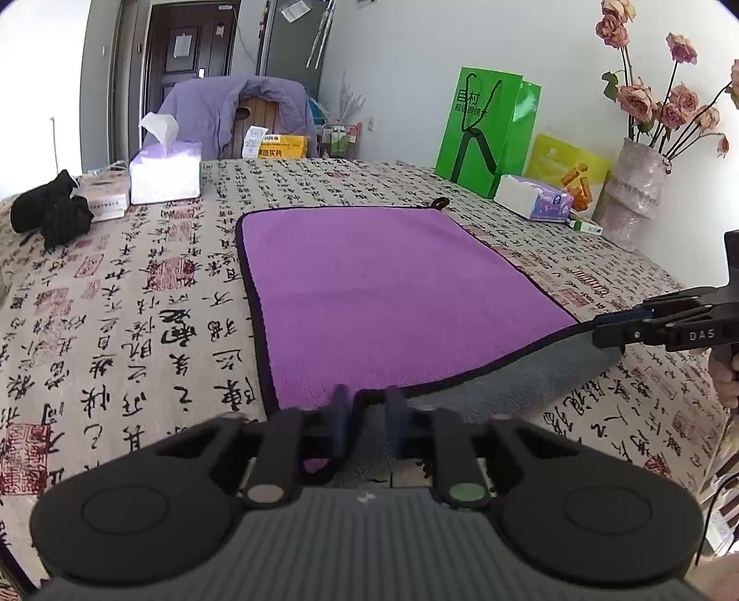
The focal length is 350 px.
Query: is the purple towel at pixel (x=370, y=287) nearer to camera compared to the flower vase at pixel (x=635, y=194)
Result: yes
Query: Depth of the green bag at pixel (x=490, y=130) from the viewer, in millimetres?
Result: 589
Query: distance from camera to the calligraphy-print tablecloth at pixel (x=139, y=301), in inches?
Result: 8.8
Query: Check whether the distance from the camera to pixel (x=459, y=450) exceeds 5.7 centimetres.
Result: yes
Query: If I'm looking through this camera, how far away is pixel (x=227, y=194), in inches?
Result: 16.9
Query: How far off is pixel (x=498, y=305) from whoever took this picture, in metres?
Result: 0.295
